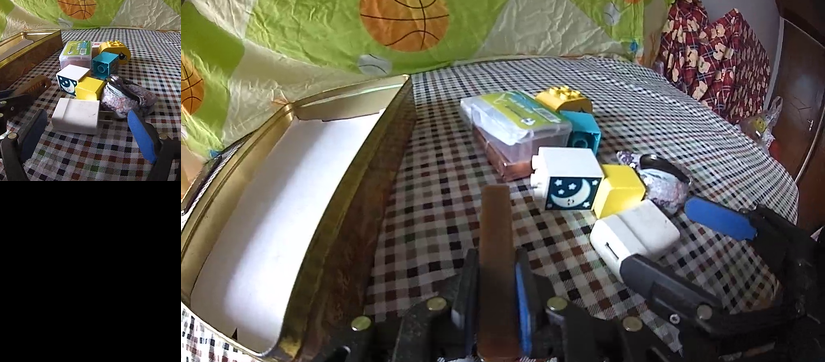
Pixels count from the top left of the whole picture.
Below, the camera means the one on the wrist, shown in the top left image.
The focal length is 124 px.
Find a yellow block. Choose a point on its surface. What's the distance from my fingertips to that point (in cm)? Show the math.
Where the fingertips would meet: at (87, 111), depth ~ 12.9 cm
Yellow block: at (88, 88), depth ~ 14.0 cm
Ahead = object depth - fingertip depth = 14.0 - 12.9 = 1.1 cm
Right of the fingertips ~ 0.1 cm
Down from the fingertips ~ -2.3 cm
Straight-line distance = sqrt(ahead**2 + right**2 + down**2) = sqrt(1.1**2 + 0.1**2 + (-2.3)**2) = 2.6 cm
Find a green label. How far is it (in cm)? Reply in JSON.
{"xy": [76, 53], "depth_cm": 19.0}
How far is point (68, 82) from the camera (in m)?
0.16
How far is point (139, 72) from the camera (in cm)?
20.8
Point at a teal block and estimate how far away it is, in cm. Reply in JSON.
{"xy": [104, 64], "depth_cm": 18.9}
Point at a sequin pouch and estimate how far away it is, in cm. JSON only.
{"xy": [123, 100], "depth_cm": 12.0}
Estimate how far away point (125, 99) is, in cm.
12.0
